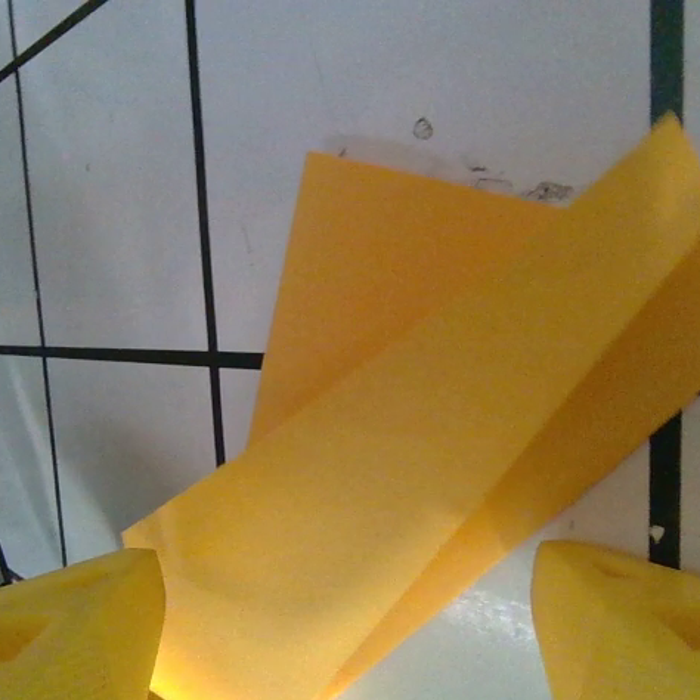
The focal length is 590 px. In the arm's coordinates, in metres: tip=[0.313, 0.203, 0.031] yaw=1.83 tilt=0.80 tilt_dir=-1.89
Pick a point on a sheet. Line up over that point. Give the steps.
Sheet: pixel (480, 443)
Spot straight below the gripper: (395, 550)
Gap right in the picture ≈ 0.016 m
Gap up in the picture ≈ 0.022 m
Picture right, in the arm's axes = (cos(yaw), sin(yaw)) = (cos(1.83), sin(1.83)) = (-0.256, 0.967)
Picture up, in the arm's axes = (-sin(yaw), cos(yaw)) = (-0.967, -0.256)
Move = gap right × picture right + gap up × picture up = 0.016 × (-0.256, 0.967) + 0.022 × (-0.967, -0.256) = (-0.025, 0.010) m
New position = tip + move = (0.313, 0.203) + (-0.025, 0.010) = (0.288, 0.213) m
Distance to move = √((-0.025)² + 0.010²) = 0.027 m
Lined up already (within 0.02 m)? 0.027 ≥ 0.02, so no
